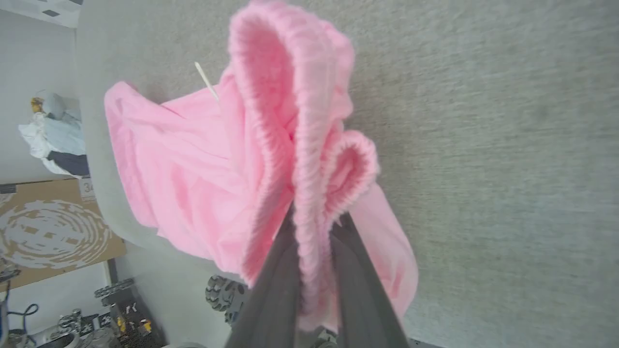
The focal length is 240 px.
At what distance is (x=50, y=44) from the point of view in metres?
1.353

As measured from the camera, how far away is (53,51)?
137.1 centimetres

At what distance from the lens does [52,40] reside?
135.8 cm
